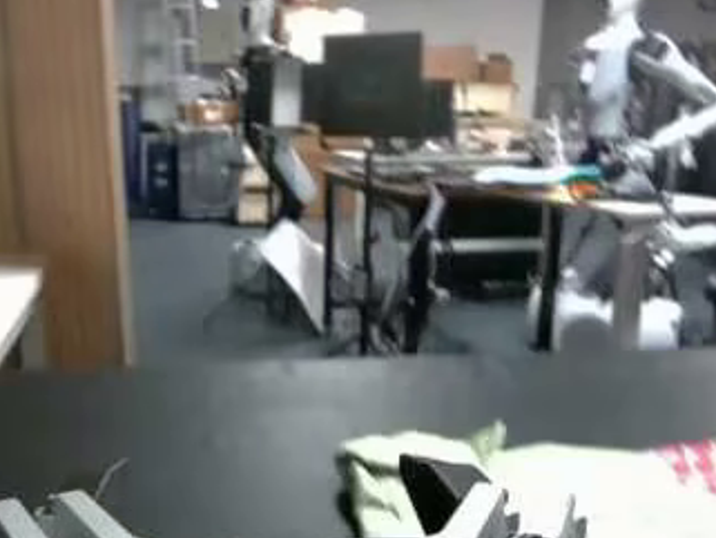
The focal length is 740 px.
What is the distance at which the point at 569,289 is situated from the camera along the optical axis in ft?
10.828

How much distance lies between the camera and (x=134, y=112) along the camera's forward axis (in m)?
7.398

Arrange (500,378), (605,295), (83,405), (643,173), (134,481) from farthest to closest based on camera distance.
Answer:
1. (605,295)
2. (643,173)
3. (500,378)
4. (83,405)
5. (134,481)

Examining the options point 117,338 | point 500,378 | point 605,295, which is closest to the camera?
point 500,378

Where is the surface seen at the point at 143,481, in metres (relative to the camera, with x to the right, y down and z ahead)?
(-0.139, 0.138, 0.457)

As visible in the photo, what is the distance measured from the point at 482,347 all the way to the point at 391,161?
0.901 meters

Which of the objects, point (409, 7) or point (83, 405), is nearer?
point (83, 405)

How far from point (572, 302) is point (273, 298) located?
1393 mm

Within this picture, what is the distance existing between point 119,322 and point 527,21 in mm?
7673

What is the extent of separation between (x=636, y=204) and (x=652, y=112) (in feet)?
4.481

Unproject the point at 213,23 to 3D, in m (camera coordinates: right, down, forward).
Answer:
(-1.529, -2.560, 7.624)

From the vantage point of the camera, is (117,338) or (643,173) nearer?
(117,338)

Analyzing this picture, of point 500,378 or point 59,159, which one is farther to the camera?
point 59,159

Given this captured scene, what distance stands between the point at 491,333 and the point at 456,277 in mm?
877

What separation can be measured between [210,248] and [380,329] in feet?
9.127

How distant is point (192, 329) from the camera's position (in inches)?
132.85

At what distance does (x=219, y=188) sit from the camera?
6.289 m

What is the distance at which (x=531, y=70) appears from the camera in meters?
7.855

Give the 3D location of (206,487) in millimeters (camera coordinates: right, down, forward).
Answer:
(-98, 140, 457)

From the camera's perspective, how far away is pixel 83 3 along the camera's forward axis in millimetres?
981

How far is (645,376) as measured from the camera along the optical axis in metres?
0.703

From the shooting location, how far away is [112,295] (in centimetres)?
107.6

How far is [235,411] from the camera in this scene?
1.876ft
